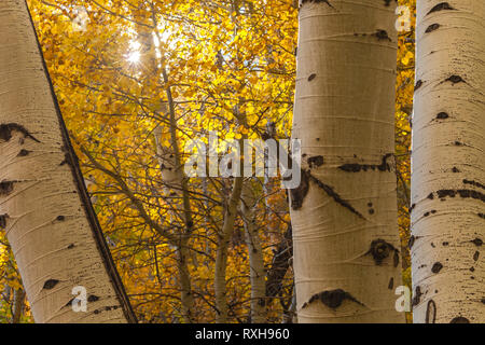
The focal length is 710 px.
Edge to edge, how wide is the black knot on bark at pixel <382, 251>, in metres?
Roughly 0.075 m.

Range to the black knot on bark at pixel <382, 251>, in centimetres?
About 186.6 cm.

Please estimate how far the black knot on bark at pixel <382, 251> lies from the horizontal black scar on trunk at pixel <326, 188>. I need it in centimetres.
Approximately 22.2 cm.

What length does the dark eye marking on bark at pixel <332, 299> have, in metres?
I make the dark eye marking on bark at pixel <332, 299> about 0.151 m.

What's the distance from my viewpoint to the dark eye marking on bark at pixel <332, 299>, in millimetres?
Roughly 1841 mm.

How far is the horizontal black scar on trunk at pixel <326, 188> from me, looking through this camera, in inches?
Around 73.8 in.

